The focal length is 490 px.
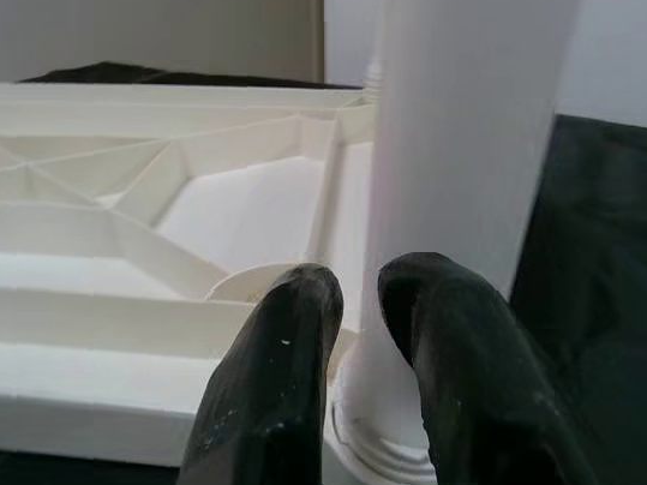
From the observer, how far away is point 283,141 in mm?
298

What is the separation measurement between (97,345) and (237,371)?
0.104 m

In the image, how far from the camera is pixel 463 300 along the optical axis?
0.241 feet

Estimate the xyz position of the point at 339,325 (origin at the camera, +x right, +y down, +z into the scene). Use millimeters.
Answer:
(3, 15, 88)

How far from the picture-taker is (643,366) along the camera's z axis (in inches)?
6.98

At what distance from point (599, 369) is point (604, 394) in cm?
1.2

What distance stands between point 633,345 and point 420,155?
0.486 ft

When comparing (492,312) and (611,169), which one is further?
(611,169)

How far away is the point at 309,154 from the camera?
1.019 feet

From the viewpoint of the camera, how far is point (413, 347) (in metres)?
0.084

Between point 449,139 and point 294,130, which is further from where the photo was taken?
point 294,130

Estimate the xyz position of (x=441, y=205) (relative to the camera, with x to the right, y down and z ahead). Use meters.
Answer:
(0.024, -0.007, 0.097)

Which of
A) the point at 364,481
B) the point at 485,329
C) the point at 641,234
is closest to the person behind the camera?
the point at 485,329

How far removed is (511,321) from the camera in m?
0.071

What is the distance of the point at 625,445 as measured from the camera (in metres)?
0.149

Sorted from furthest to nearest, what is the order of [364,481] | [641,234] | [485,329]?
[641,234] > [364,481] > [485,329]

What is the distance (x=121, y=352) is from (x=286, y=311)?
3.87 inches

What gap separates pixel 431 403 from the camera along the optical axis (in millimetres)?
71

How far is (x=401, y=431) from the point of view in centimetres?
10.9

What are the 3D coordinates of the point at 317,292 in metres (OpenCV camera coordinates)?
(-0.001, 0.008, 0.079)

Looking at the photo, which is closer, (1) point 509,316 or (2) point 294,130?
(1) point 509,316

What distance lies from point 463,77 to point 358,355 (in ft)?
0.206
